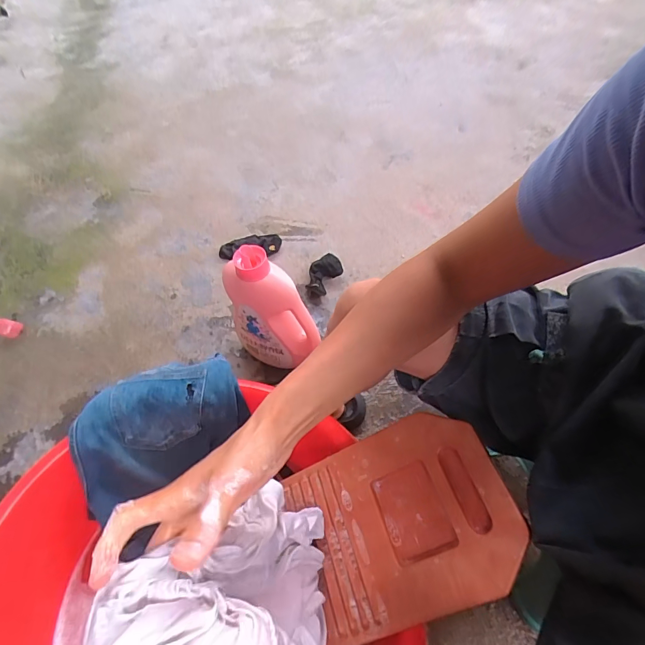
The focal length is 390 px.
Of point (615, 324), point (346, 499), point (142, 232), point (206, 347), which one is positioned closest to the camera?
point (615, 324)

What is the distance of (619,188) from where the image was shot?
0.696 ft

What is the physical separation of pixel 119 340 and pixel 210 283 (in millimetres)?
268

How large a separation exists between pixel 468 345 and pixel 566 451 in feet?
0.491

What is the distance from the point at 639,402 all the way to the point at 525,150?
1191 mm

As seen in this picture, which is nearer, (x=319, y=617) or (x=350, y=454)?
(x=319, y=617)

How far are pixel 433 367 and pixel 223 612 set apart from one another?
0.945 ft

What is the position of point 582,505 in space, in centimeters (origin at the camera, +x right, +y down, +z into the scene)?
(25.6, 18.0, 38.3)

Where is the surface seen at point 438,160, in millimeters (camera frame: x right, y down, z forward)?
(385, -540, 1292)

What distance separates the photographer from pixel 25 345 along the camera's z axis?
0.979 meters

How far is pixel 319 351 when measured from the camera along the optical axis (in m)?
0.322

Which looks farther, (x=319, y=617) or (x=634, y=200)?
(x=319, y=617)

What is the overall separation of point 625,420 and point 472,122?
134.0 cm

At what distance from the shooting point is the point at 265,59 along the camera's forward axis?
1712mm

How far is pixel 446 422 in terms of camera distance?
46.6cm

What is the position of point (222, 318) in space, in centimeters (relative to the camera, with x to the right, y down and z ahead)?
(-25.1, -1.0, 97.9)

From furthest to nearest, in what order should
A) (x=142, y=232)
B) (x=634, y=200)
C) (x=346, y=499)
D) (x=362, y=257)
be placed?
1. (x=142, y=232)
2. (x=362, y=257)
3. (x=346, y=499)
4. (x=634, y=200)

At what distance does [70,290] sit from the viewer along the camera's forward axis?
106.4 centimetres

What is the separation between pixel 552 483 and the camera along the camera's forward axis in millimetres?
400

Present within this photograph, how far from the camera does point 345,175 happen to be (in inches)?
48.54

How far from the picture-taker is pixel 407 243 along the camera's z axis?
1.104m

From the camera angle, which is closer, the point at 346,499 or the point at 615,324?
the point at 615,324

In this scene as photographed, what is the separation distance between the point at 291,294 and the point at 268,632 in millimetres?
543
